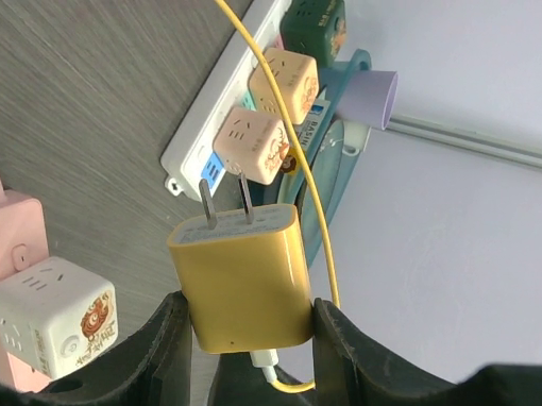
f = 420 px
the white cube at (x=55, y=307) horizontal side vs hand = left
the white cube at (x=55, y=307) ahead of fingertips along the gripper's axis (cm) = 5.6
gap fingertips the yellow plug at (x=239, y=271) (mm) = 25
